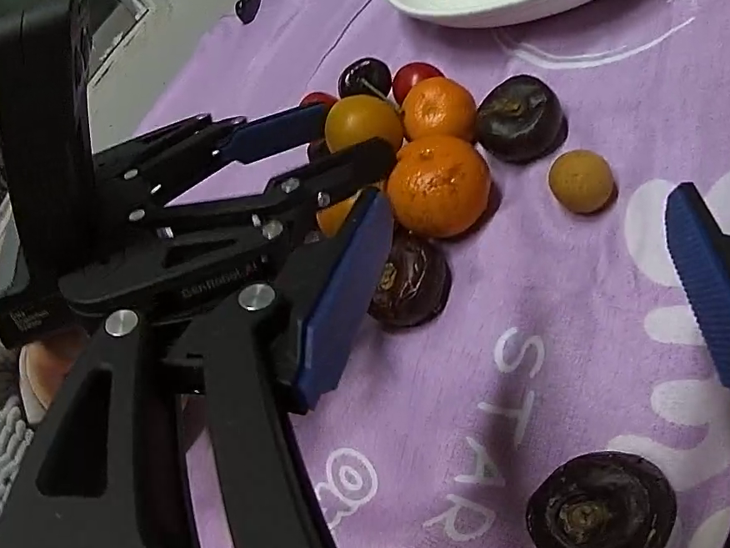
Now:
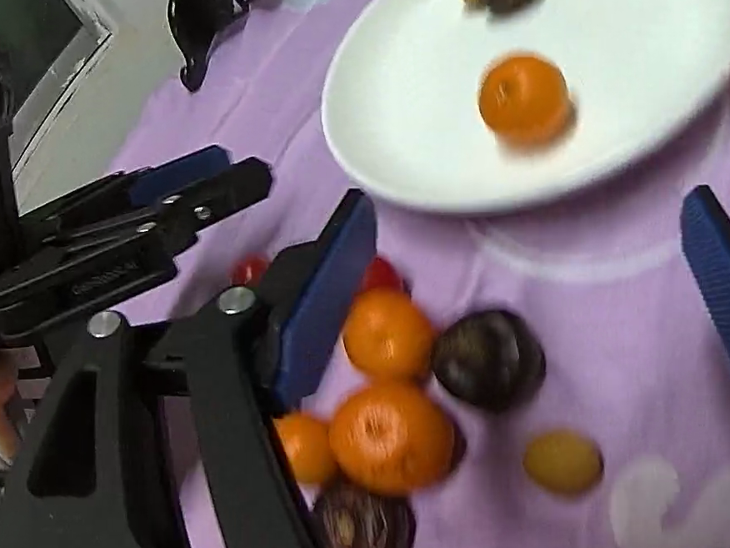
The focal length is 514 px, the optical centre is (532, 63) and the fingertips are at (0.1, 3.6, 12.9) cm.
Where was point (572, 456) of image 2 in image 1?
[592, 172]
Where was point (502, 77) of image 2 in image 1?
out of view
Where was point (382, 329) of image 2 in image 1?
[435, 100]
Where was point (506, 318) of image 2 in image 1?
[533, 81]
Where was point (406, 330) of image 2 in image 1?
[454, 100]
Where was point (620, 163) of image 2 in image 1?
out of view
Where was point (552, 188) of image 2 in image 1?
out of view
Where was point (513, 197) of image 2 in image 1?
[540, 6]
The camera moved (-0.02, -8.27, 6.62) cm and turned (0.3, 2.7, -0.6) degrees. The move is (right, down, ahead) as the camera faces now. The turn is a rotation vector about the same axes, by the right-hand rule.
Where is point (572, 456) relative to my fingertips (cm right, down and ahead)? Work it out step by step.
Match in image 1: (592, 172)
Lens distortion: too large to triangulate
Depth: about 12.4 cm
Right of the camera: about 1.2 cm
Down from the camera: about 12.1 cm
From the fingertips = (right, down, depth) - fingertips = (1.2, 12.1, 12.4) - (0.1, 3.6, 12.9) = (1.1, 8.5, -0.5) cm
Would the fingertips close on that exact spot? no
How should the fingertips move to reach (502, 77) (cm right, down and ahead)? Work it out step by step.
Match in image 1: out of view, so can't triangulate
Depth: about 22.5 cm
Right of the camera = (x - centre x) * depth / focal length = (502 - 532) * 22.5 / 514 = -1.3 cm
Down from the camera = (y - centre y) * depth / focal length = (77 - 63) * 22.5 / 514 = 0.6 cm
From the fingertips = (right, down, depth) - fingertips = (-1.3, 0.6, 22.5) - (0.1, 3.6, 12.9) = (-1.4, -3.0, 9.6) cm
Would the fingertips close on that exact spot? no
